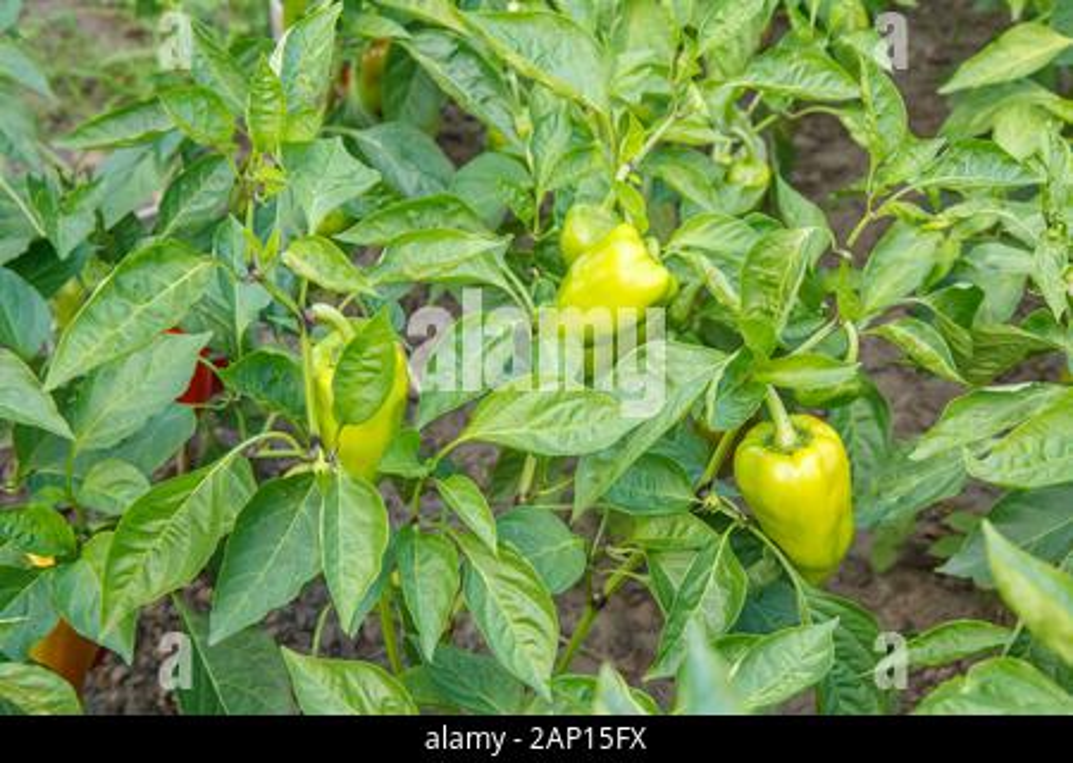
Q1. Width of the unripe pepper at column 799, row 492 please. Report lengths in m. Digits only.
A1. 0.06

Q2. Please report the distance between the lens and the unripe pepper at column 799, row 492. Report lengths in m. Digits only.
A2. 1.46

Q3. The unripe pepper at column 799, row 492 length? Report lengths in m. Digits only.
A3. 0.10

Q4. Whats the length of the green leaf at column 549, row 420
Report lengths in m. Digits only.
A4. 0.09

